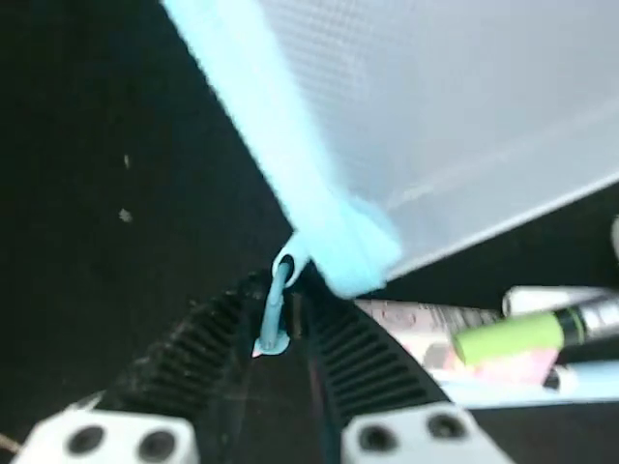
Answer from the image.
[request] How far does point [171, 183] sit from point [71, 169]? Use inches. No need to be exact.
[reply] 1in
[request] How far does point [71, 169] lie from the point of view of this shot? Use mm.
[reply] 120mm
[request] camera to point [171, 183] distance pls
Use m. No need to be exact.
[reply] 0.12m
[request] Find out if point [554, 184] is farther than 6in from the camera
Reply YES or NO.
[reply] NO
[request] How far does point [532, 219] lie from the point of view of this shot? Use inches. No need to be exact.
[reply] 5in
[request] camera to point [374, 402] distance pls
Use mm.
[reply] 86mm
